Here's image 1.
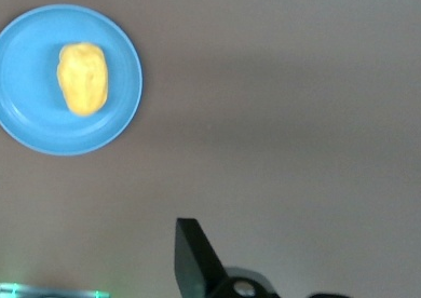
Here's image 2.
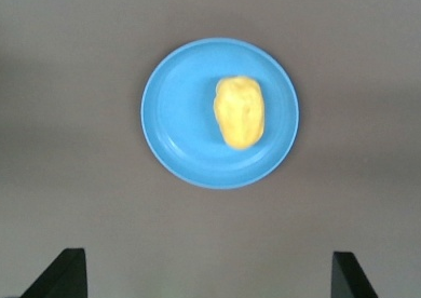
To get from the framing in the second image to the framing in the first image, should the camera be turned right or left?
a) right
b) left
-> a)
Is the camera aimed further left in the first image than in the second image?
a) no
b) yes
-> a)
